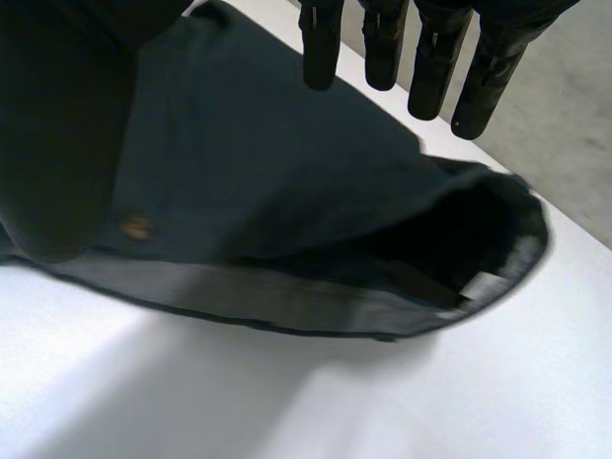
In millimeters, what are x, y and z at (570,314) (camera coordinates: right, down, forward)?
(354, 114, 519)

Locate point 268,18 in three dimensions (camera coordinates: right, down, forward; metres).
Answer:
(-0.066, -0.376, 0.684)

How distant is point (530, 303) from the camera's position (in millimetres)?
504

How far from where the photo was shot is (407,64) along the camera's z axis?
2.250ft

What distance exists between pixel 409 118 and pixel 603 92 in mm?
276

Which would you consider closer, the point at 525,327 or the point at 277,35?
the point at 525,327

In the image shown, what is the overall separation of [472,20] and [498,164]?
0.239 metres

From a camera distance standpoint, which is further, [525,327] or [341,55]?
[341,55]

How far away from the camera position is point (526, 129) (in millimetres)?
629

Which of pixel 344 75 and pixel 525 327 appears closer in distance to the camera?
pixel 525 327

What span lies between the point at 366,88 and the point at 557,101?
29.6 centimetres

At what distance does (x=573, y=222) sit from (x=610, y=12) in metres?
0.311

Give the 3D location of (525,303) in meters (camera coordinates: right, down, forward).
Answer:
(0.285, 0.096, 0.502)

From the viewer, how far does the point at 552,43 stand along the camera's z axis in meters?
0.565

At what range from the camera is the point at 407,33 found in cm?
66.1

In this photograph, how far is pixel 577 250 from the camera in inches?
23.86

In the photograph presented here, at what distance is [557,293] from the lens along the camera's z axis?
53.2 centimetres

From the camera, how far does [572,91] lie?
575 millimetres

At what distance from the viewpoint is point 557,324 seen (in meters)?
0.499

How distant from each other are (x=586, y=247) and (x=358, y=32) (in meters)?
0.534

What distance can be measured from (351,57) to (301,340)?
54.3 centimetres
